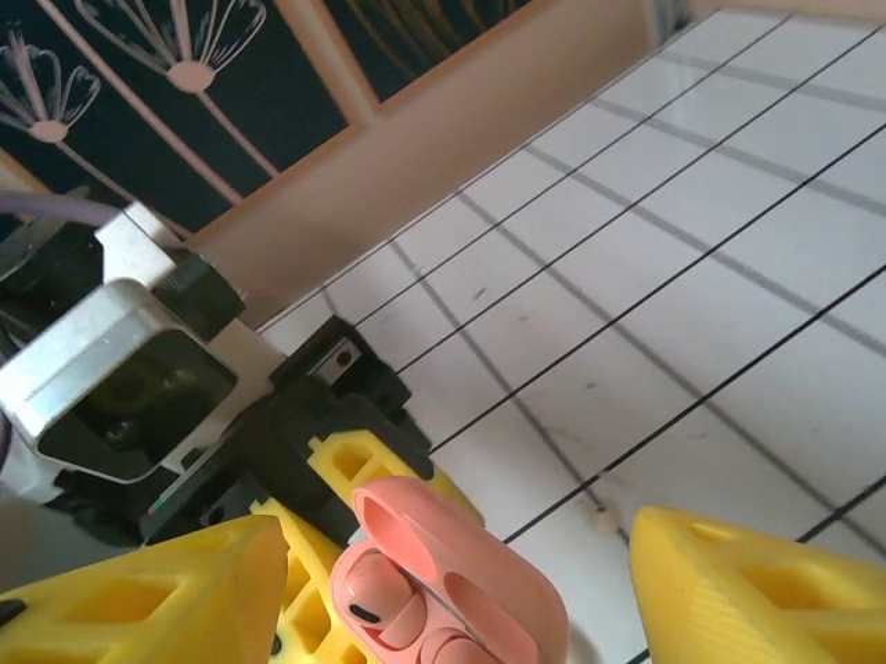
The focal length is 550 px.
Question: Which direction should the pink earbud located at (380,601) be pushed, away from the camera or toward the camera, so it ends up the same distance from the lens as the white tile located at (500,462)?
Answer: away from the camera

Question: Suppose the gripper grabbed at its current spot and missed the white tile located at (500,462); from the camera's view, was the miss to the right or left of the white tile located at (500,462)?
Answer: left

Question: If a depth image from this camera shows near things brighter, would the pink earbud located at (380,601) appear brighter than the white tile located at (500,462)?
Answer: yes

